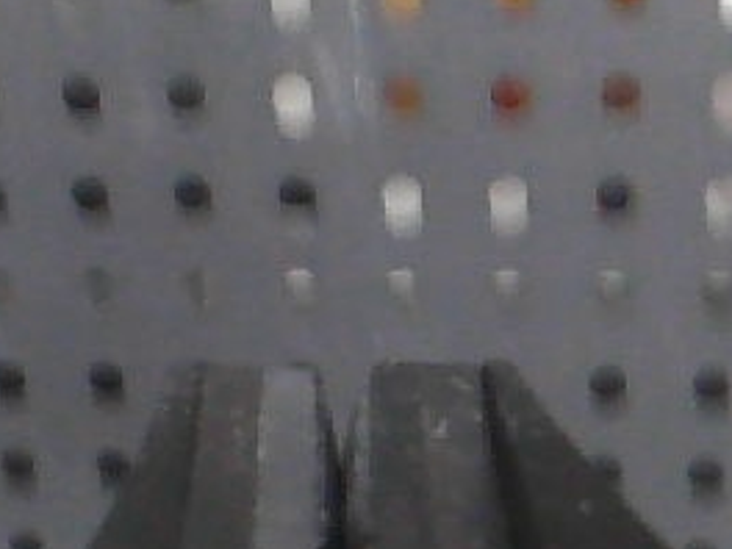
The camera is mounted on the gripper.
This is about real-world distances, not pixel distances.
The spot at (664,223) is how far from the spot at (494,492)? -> About 115 mm.
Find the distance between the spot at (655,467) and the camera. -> About 222 mm.
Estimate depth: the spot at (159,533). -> About 89 mm.
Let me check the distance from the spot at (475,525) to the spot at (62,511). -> About 152 mm.
